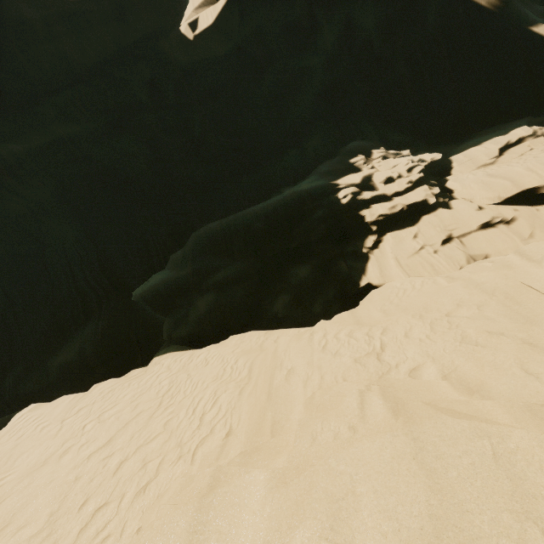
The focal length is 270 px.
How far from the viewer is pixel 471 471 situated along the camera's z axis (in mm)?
1904

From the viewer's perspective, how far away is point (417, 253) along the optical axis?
12.2 meters

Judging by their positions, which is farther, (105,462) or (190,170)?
(190,170)

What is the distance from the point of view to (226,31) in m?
17.4

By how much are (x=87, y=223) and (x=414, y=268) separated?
21.9m

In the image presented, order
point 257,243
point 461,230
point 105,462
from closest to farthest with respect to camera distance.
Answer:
point 105,462, point 461,230, point 257,243

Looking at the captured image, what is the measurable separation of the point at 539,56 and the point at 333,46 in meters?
12.0

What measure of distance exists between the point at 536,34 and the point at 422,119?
6.91m

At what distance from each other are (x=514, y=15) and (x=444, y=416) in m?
25.0

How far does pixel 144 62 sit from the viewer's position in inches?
734

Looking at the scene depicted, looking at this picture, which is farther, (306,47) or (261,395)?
(306,47)

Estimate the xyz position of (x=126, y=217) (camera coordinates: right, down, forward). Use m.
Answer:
(-10.82, -4.07, 20.19)

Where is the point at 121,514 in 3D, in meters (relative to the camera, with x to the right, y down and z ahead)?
(-2.80, 4.52, 5.07)

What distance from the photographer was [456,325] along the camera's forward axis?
16.1ft

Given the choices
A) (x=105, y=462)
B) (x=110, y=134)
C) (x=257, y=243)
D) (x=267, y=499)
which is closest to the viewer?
(x=267, y=499)

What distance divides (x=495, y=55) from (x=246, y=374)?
2351 cm

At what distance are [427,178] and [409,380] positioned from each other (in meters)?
14.5

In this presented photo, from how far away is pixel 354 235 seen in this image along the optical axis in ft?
47.7

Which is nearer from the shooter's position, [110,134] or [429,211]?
[429,211]

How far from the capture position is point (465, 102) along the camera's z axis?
17719 millimetres

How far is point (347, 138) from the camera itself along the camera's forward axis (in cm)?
1886

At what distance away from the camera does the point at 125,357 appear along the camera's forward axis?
20.1 m

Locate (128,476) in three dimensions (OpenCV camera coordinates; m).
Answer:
(-3.06, 4.37, 5.81)
